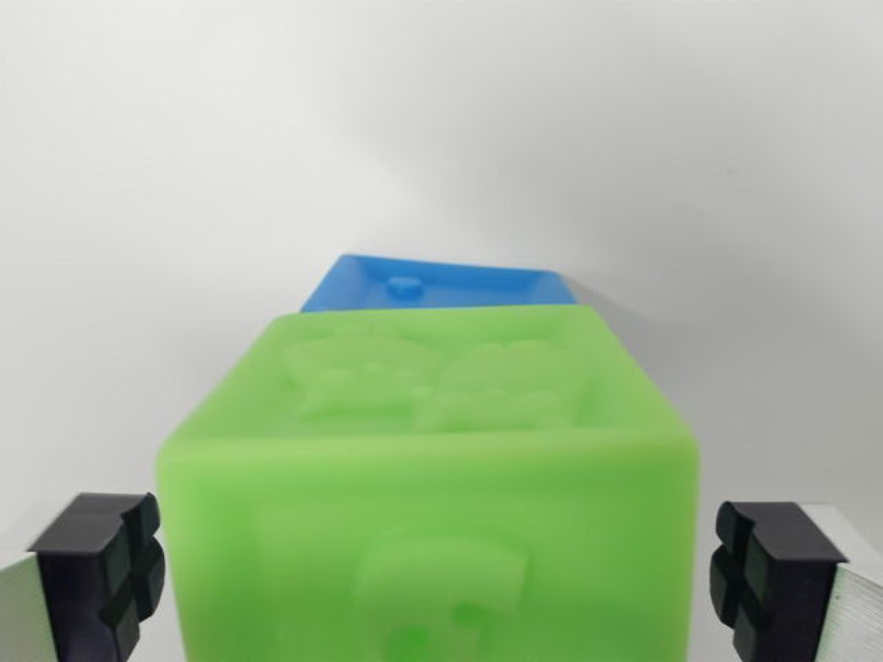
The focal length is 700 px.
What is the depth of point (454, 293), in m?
0.151
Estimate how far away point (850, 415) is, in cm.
17.7
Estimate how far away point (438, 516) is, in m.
0.072
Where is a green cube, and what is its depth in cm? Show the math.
Location: (406, 486)
Edge pixels: (159, 484), (696, 484)
Apparent span = 696 − 159 = 537 px
Actual span ≈ 5.4 cm
Distance from the camera = focal length × actual span ÷ apparent span = 700 × 5.4 ÷ 537 = 7.0 cm
